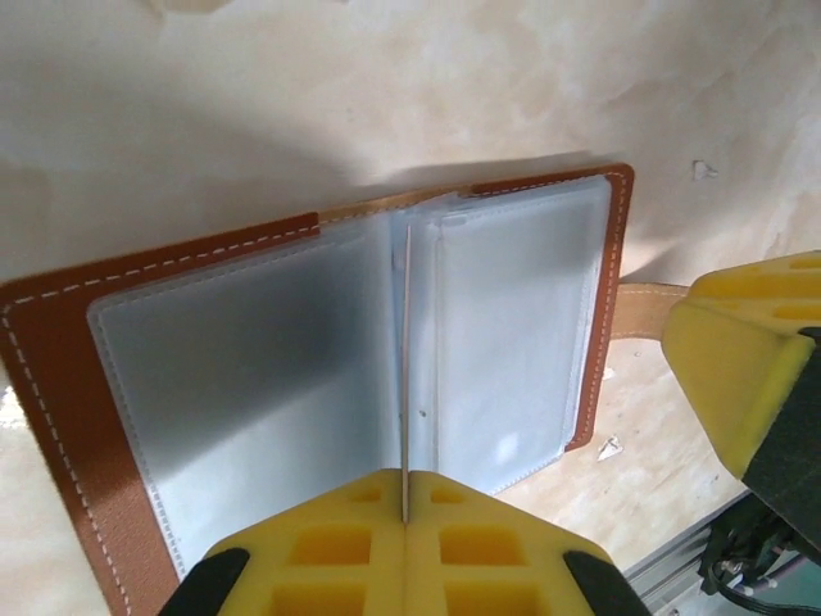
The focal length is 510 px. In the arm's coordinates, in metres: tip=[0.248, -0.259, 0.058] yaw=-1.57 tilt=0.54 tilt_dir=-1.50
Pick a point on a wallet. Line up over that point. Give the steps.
Wallet: at (212, 381)
Spot straight below the gripper: (326, 397)
Gap right in the image ≈ -0.025 m
Gap up in the image ≈ 0.012 m
Image right, in the arm's axes = (cos(yaw), sin(yaw)) = (cos(-1.57), sin(-1.57)) = (0.001, -1.000)
Image up, in the arm's axes = (-sin(yaw), cos(yaw)) = (1.000, 0.001)
Move = gap right × image right + gap up × image up = -0.025 × (0.001, -1.000) + 0.012 × (1.000, 0.001) = (0.012, 0.025) m
New position = tip + move = (0.248, -0.259) + (0.012, 0.025) = (0.260, -0.234) m
Distance to move = √(0.012² + 0.025²) = 0.028 m
Lined up before moving (within 0.02 m)? 0.028 ≥ 0.02, so no
